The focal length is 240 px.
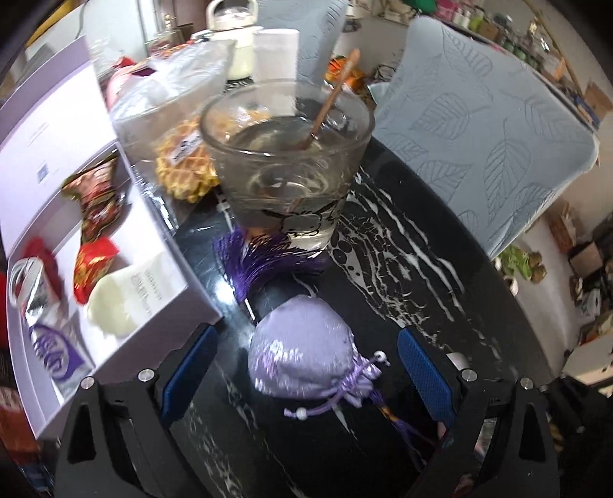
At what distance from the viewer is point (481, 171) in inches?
12.46

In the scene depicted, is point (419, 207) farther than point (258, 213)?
Yes

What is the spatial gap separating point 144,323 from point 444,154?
19.57 inches

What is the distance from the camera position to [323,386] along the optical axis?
0.386ft

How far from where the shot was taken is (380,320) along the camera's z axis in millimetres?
163

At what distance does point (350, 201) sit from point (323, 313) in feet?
0.396

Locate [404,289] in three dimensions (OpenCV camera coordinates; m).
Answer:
(0.079, 0.024, 0.175)

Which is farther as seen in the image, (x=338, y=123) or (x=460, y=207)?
(x=460, y=207)

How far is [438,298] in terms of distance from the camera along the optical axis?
17.2 cm

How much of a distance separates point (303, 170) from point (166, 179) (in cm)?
16.2

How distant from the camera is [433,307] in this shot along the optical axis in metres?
0.168

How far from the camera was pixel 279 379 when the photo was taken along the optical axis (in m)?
0.116

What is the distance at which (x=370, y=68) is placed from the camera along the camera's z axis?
140.9cm

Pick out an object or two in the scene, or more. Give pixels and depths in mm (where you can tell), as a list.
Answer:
- glass cup [287,153]
- black marbled worktop [402,245]: 193 mm
- lilac sachet [307,356]: 118 mm

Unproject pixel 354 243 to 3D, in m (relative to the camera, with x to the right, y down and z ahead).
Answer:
(0.041, -0.013, 0.191)

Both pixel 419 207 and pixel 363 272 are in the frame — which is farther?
pixel 419 207

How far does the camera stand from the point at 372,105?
1360 millimetres

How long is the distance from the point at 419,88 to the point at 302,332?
1.653ft
